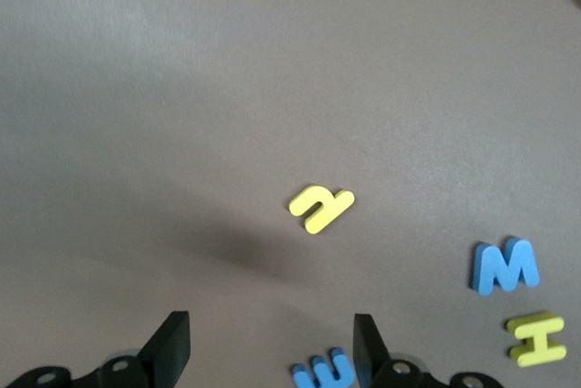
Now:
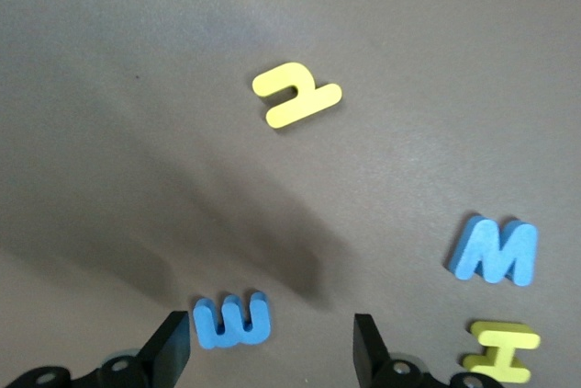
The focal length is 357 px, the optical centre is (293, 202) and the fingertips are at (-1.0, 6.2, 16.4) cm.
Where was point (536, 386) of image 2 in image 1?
[575, 357]
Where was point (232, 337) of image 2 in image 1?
out of view
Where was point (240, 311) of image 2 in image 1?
[327, 366]
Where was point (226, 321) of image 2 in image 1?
[319, 377]
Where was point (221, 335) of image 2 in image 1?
out of view
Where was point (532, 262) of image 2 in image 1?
[535, 266]
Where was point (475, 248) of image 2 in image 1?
[488, 269]
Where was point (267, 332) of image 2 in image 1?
[352, 376]
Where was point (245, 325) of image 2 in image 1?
[334, 376]
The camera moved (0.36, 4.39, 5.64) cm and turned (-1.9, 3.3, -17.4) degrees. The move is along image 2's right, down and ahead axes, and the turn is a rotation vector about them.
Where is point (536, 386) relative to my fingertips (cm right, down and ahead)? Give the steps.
In image 1: (575, 357)
Lens distortion: small
Corrected for the turn = (575, 357) rotated by (1.9, -3.3, 17.4) degrees = (486, 407)
Disparity in x = 486 − 536 = -50 px
Pixels from centre = 486 − 293 = 193 px
Depth = (focal length × move right − pixels from centre × move ahead) / disparity = (357 × 0.36 − 193 × 5.64) / (-50) = (128.52 − 1088.52) / (-50) = -960 / (-50) = 19.2 cm
Right of the camera ≈ 13.2 cm
Down from the camera ≈ 10.0 cm
From the fingertips = (right, down, depth) − fingertips = (13.2, 10.0, 19.2) − (-1.0, 6.2, 16.4) = (14.2, 3.8, 2.8) cm
If I closed now, would that point be between the fingertips? no
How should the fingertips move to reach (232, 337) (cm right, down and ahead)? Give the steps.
In image 1: out of view, so can't triangulate
Estimated depth ≈ 17.4 cm
Right of the camera = (x − centre x) × depth / focal length = (232 − 293) × 17.4 / 357 = -3.0 cm
Down from the camera = (y − centre y) × depth / focal length = (337 − 202) × 17.4 / 357 = 6.6 cm
From the fingertips = (right, down, depth) − fingertips = (-3.0, 6.6, 17.4) − (-1.0, 6.2, 16.4) = (-2.0, 0.4, 1.0) cm
If I closed now, would that point be between the fingertips? maybe
